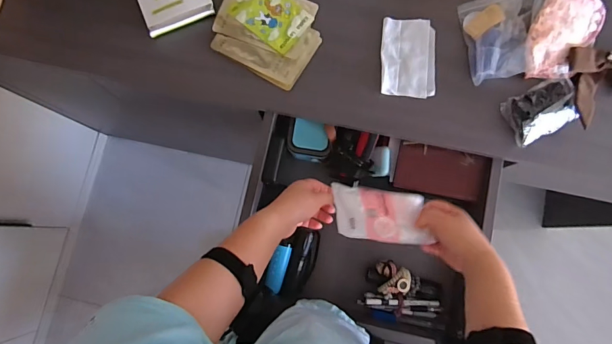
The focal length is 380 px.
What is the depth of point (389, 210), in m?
0.572
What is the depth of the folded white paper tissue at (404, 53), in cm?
65.6
